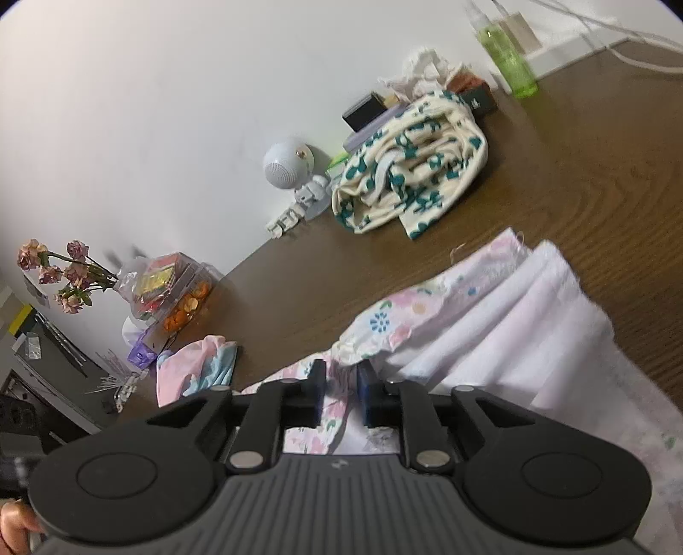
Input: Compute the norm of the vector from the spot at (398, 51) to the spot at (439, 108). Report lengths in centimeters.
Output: Approx. 23.0 cm
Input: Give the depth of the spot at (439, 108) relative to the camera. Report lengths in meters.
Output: Approx. 0.218 m
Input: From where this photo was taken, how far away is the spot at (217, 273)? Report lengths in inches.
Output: Approx. 31.6 in
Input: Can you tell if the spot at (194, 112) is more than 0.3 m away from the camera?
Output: Yep
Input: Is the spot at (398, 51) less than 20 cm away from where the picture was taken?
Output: Nope
